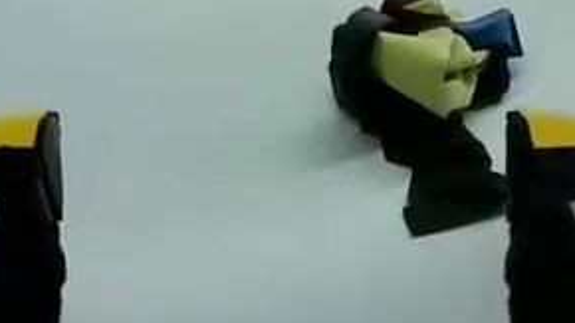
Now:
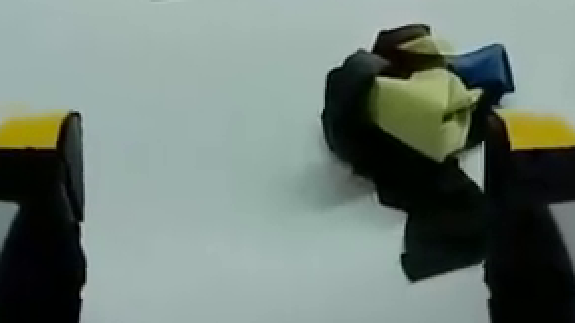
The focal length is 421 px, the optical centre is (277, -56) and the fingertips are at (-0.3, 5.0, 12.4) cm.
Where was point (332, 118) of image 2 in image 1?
[340, 74]
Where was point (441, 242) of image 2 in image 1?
[445, 198]
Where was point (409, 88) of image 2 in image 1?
[412, 43]
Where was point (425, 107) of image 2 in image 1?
[428, 63]
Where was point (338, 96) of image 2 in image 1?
[343, 50]
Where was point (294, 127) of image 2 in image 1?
[302, 89]
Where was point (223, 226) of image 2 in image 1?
[229, 182]
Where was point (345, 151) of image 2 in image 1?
[353, 108]
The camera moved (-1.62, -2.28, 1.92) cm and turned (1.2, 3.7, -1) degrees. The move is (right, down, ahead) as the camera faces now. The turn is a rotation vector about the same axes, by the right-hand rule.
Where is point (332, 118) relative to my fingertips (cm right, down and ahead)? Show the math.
Same point in image 1: (340, 74)
Lens distortion: too large to triangulate
Depth ≈ 30.3 cm
Right of the camera ≈ 4.3 cm
Down from the camera ≈ 13.4 cm
From the fingertips = (right, down, depth) - fingertips = (4.3, 13.4, 30.3) - (-0.3, 5.0, 12.4) = (4.6, 8.4, 17.9) cm
Between the fingers? no
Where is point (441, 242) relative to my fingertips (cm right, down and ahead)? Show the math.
Same point in image 1: (445, 198)
Lens distortion: too large to triangulate
Depth ≈ 23.5 cm
Right of the camera ≈ 12.1 cm
Down from the camera ≈ 22.1 cm
From the fingertips = (right, down, depth) - fingertips = (12.1, 22.1, 23.5) - (-0.3, 5.0, 12.4) = (12.4, 17.1, 11.1) cm
Between the fingers? no
